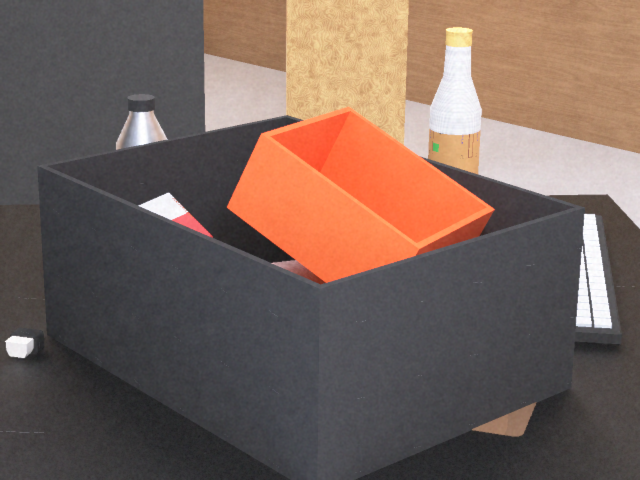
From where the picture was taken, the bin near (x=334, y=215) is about 44.9 inches away.
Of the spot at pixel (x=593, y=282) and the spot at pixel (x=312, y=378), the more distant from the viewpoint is the spot at pixel (x=593, y=282).
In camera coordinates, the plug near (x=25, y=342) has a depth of 51.8 inches.
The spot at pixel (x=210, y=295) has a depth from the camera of 45.1 inches.
